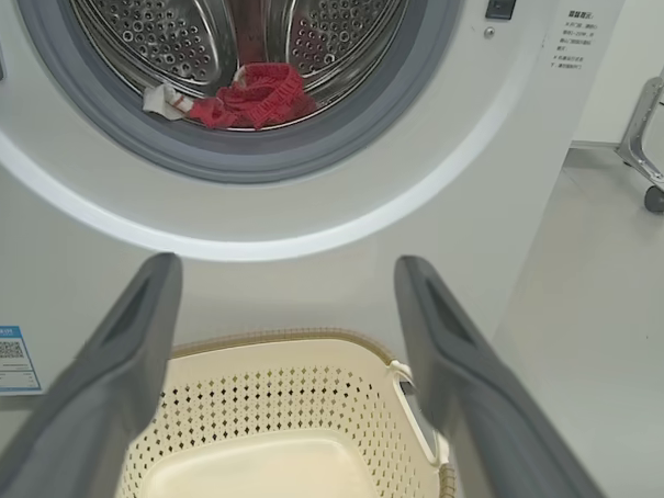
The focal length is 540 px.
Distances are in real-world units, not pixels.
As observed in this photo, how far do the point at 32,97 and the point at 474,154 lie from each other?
0.356m

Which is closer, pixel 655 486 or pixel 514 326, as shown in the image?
pixel 655 486

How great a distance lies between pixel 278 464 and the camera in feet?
1.858

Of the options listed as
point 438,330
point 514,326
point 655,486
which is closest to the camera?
point 438,330

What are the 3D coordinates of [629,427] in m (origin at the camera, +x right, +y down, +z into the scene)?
(0.358, 0.216, 0.676)

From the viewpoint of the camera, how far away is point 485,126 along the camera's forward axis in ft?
1.481

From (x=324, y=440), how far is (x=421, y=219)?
0.269 meters

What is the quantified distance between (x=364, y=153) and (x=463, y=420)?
1.319 ft

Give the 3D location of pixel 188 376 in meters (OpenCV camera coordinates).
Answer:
(-0.138, 0.123, 0.510)

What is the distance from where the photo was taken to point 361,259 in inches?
19.98

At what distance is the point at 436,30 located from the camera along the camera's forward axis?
398 mm

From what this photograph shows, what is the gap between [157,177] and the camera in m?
0.443

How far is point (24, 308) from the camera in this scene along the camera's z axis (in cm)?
47.9

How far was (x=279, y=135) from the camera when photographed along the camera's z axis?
18.29 inches

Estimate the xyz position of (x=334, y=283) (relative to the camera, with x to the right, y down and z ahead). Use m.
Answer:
(0.001, 0.035, 0.521)

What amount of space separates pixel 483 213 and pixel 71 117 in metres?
0.361

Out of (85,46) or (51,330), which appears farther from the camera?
(51,330)

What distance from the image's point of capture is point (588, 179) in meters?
1.191

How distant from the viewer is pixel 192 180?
45.0 cm

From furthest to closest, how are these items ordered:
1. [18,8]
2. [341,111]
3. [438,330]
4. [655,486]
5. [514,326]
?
1. [514,326]
2. [655,486]
3. [341,111]
4. [18,8]
5. [438,330]

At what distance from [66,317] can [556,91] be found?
47.4 cm

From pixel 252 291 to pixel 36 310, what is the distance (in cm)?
20.2

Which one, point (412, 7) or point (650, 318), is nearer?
point (412, 7)
